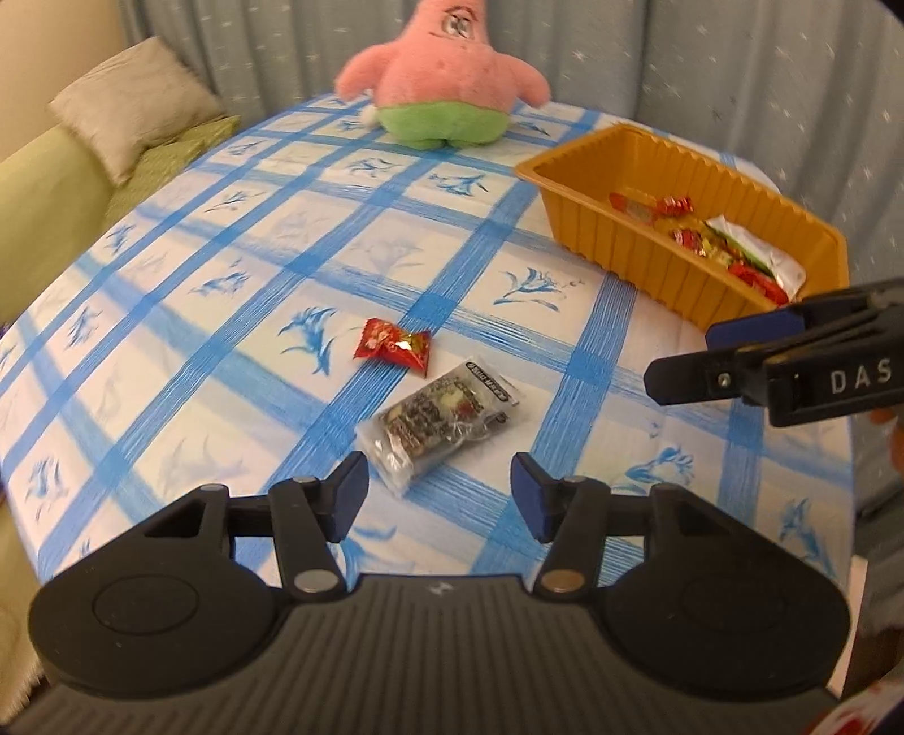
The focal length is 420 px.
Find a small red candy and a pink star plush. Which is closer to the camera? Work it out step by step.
Small red candy: at (394, 345), depth ≈ 25.5 cm
Pink star plush: at (447, 74), depth ≈ 37.3 cm
Depths: 25.5 < 37.3
Answer: small red candy
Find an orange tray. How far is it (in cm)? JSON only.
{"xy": [627, 249], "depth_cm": 27.2}
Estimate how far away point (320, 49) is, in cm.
77.0
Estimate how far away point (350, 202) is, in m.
0.399
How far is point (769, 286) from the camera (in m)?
0.258
